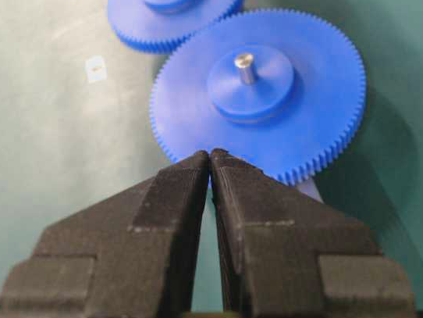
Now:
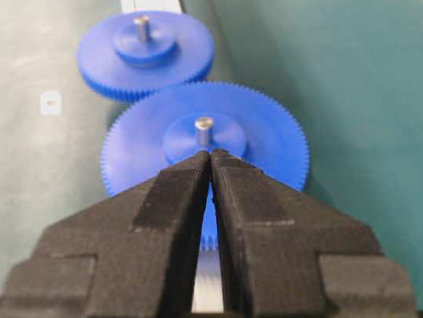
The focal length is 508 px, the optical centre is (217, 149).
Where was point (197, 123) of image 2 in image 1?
[237, 62]
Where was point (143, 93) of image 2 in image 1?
[179, 40]
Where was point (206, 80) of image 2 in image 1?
[241, 11]
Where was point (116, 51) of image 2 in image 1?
[144, 1]
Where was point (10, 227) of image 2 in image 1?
[83, 199]
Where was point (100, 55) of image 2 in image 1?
[130, 10]
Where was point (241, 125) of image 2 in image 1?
[286, 52]
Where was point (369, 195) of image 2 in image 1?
out of view
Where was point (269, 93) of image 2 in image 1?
[314, 8]
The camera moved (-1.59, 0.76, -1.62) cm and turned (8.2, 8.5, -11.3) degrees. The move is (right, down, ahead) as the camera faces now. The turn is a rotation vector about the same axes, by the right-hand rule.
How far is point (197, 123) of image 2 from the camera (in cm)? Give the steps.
Match in image 1: (237, 62)
Lens distortion: small
Corrected for the turn = (237, 62) rotated by (-8.2, -8.5, 11.3) degrees = (171, 133)
Parallax in x = 171 - 197 = -26 px
Pixels from centre = 171 - 217 = -46 px
Depth = (focal length * move right - pixels from centre * move ahead) / parallax = (508 * (-1.59) - (-46) * (-1.62)) / (-26) = (-807.72 - 74.52) / (-26) = -882.24 / (-26) = 33.9 cm
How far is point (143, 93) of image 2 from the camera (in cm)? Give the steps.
Match in image 1: (179, 40)
Lens distortion: small
Corrected for the turn = (179, 40) rotated by (-8.2, -8.5, 11.3) degrees = (119, 100)
Parallax in x = 119 - 143 = -24 px
Pixels from centre = 119 - 217 = -98 px
Depth = (focal length * move right - pixels from centre * move ahead) / parallax = (508 * (-1.59) - (-98) * (-1.62)) / (-24) = (-807.72 - 158.76) / (-24) = -966.48 / (-24) = 40.3 cm
